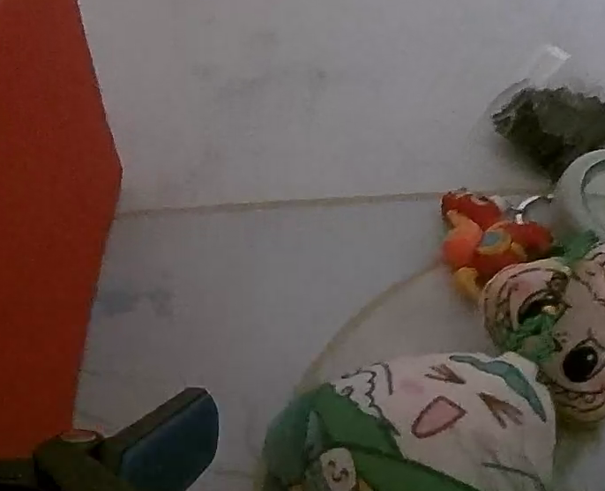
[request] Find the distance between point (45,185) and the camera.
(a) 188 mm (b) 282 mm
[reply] (a)
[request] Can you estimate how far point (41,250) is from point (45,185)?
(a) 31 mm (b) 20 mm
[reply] (b)
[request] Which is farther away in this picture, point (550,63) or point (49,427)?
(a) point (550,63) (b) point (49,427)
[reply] (a)
